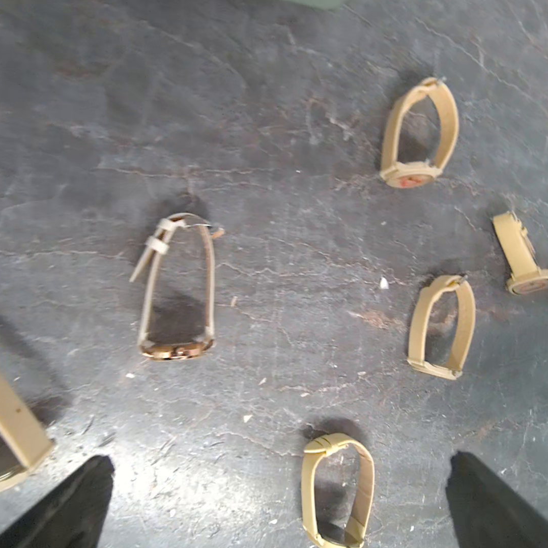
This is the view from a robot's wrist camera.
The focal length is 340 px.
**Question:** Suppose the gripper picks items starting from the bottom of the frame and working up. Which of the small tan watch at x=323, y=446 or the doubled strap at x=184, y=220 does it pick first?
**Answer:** the small tan watch

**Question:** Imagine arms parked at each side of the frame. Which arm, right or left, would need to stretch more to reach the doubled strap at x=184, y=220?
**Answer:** right

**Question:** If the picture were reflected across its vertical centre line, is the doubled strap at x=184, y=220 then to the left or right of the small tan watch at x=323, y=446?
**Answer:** right

